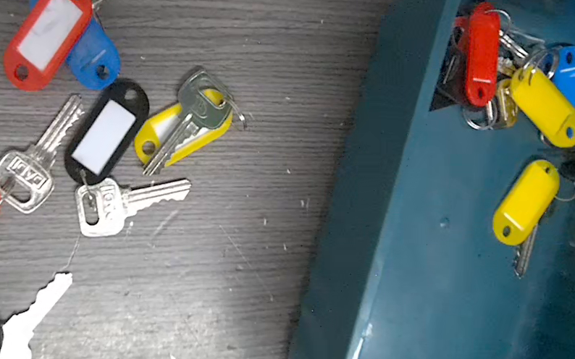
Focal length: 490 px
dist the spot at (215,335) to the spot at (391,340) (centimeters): 10
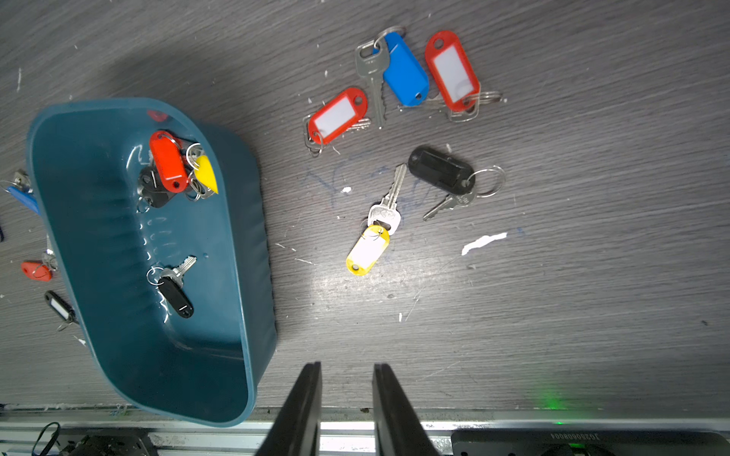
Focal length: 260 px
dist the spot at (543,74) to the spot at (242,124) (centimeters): 22
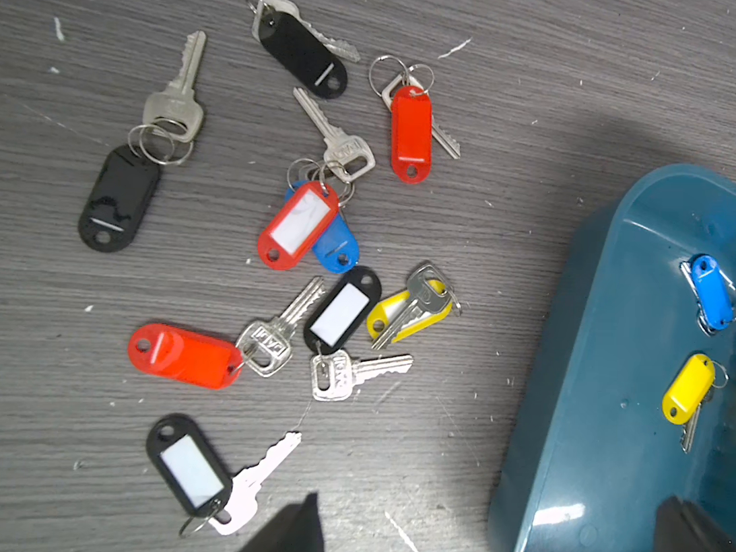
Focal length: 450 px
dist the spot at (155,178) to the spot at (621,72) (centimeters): 27
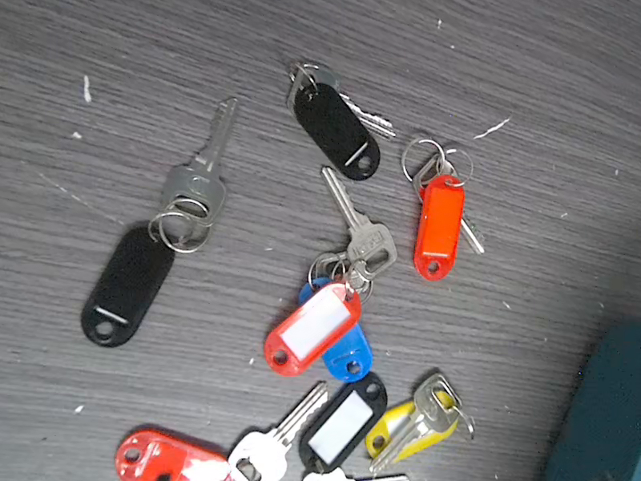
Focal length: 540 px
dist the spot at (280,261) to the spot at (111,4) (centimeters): 12
